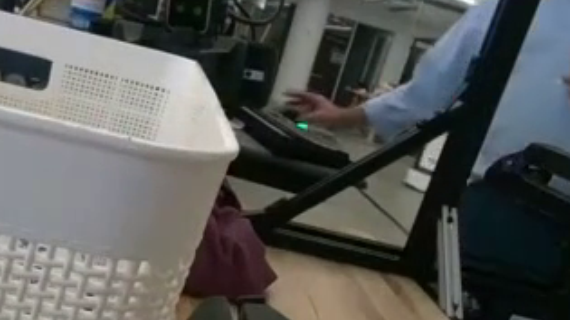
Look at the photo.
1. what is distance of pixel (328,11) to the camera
Approx. 4.883 m.
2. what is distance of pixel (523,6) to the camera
Approx. 0.760 m.
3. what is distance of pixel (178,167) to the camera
Approx. 0.121 m.
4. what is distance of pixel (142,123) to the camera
Approx. 0.451 m.
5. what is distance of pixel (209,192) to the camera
Approx. 0.134 m.
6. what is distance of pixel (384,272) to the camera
Approx. 0.814 m.
